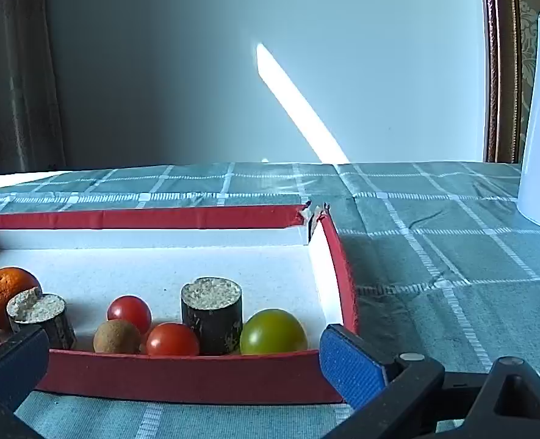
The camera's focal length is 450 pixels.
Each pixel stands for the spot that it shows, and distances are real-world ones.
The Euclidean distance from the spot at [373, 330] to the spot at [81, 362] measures 17 centimeters.
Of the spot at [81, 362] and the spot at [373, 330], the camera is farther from the spot at [373, 330].
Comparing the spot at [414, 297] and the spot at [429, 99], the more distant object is the spot at [429, 99].
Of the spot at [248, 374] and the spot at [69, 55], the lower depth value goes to the spot at [248, 374].
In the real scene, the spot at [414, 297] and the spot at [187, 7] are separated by 107 centimeters, point to point.
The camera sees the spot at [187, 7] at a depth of 112 centimeters.
